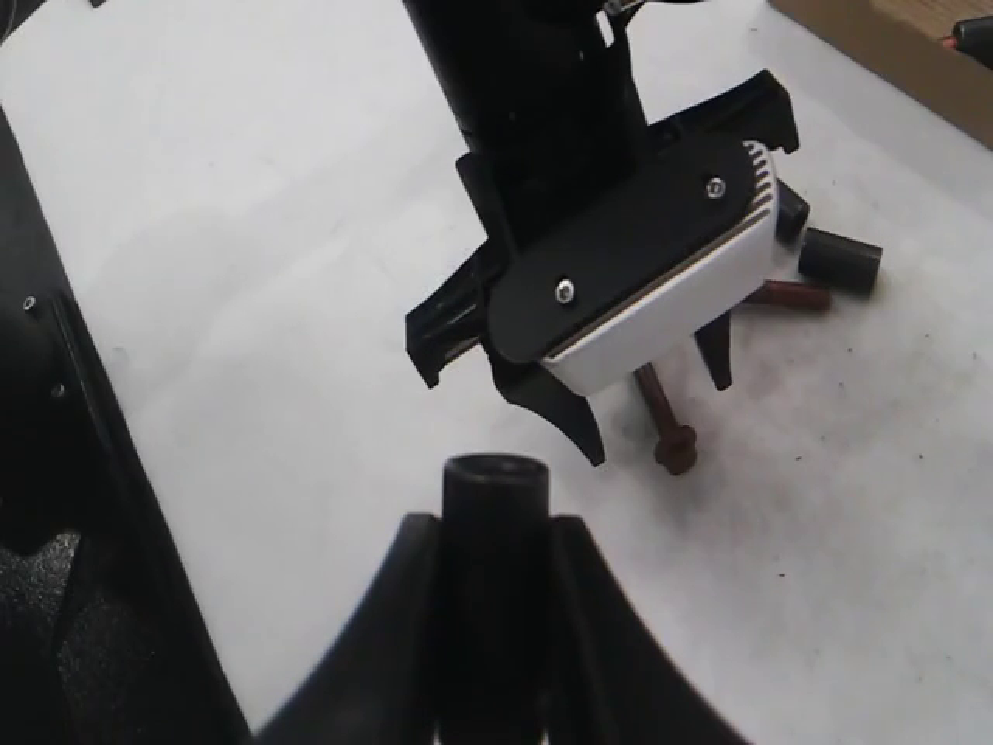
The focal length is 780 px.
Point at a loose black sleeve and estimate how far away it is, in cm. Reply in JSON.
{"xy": [838, 253], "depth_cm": 35.2}
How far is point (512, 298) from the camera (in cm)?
19.8
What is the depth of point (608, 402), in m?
0.367
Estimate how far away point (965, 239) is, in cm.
36.2
